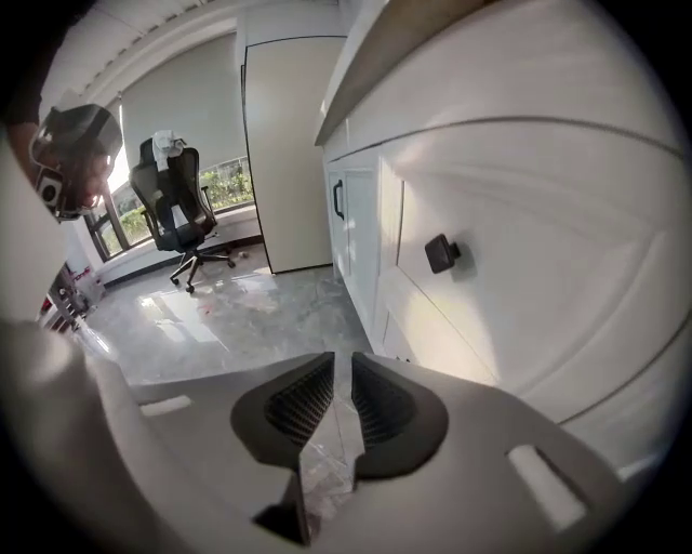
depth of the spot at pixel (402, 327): 24.4 cm
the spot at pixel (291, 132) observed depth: 82.4 cm
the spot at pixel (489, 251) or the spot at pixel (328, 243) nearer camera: The spot at pixel (489, 251)
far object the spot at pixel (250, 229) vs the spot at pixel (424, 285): The spot at pixel (250, 229)
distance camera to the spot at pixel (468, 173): 8.9 cm
